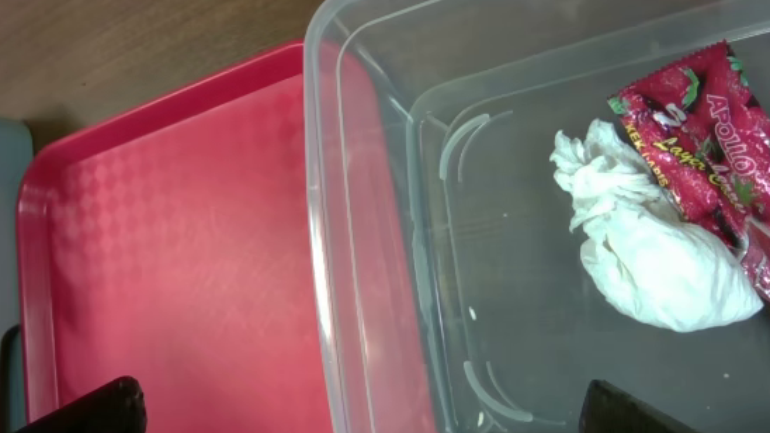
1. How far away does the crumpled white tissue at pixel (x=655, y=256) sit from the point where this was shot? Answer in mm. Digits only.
159
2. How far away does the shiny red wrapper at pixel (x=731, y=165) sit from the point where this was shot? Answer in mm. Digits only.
174
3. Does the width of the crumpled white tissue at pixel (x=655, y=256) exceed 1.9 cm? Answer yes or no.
yes
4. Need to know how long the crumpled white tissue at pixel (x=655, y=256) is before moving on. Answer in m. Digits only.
0.087
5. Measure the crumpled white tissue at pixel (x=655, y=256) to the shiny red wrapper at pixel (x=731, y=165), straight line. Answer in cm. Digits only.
5.4
